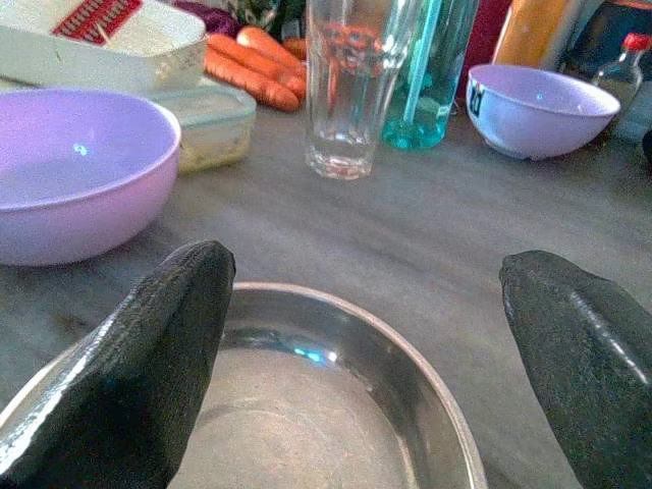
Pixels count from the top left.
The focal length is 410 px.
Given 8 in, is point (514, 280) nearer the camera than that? yes
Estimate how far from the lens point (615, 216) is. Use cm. 33.2 cm
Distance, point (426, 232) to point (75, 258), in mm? 214 mm
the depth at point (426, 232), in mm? 288 mm
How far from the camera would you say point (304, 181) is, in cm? 32.4 cm
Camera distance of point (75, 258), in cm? 20.5 cm
